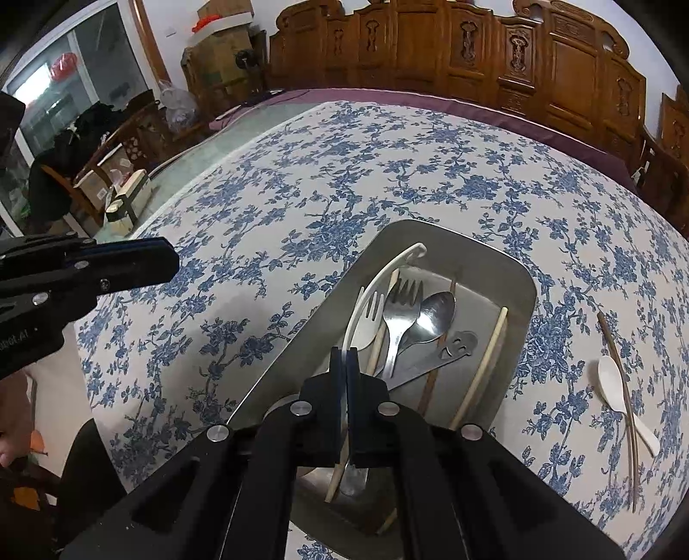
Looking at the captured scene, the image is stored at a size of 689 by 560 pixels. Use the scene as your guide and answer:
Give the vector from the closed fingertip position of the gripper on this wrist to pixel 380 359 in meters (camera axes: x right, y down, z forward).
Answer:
(0.026, 0.015, 0.063)

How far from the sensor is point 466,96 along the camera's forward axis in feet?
2.675

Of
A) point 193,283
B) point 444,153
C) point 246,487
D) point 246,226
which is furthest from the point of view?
point 444,153

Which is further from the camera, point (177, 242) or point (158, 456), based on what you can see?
point (177, 242)

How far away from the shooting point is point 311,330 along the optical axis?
0.166 metres

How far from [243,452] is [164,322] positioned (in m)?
0.253

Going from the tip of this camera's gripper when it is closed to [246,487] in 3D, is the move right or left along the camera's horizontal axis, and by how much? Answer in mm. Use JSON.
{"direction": "left", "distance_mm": 23}

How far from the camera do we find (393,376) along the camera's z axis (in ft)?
0.599

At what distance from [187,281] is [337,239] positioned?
0.186 meters

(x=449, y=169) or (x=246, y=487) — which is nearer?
(x=246, y=487)

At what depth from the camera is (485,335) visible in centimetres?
18.5

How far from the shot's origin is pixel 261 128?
0.564m

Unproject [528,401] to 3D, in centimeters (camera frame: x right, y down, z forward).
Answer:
(13.9, 8.2, 15.0)

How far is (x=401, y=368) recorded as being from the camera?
0.605ft

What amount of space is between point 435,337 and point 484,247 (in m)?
0.076

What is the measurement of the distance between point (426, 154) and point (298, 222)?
22.8 centimetres

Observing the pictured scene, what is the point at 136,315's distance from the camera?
26.6cm

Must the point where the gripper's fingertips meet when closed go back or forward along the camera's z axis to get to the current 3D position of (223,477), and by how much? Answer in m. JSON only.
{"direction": "back", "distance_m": 0.078}

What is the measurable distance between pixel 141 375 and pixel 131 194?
42.2 centimetres

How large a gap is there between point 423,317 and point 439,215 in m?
0.139

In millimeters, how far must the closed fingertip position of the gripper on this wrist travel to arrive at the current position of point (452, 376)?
93

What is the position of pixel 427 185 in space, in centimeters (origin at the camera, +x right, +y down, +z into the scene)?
(10.7, -13.3, 30.6)

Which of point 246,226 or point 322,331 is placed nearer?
point 322,331

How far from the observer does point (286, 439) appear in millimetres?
65

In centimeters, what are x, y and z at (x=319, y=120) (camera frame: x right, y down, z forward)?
(-5.3, -38.2, 50.7)

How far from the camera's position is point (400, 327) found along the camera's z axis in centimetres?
19.0

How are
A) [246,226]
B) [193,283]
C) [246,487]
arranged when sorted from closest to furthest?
[246,487] < [193,283] < [246,226]
